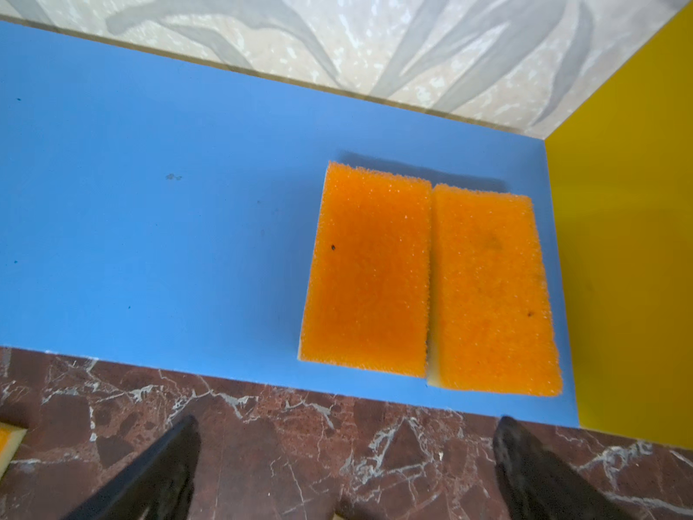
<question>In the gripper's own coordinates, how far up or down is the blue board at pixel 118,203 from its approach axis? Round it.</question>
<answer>4 cm up.</answer>
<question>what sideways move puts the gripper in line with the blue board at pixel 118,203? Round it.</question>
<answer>14 cm to the left.</answer>
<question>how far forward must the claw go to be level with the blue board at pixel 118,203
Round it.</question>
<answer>About 11 cm.</answer>
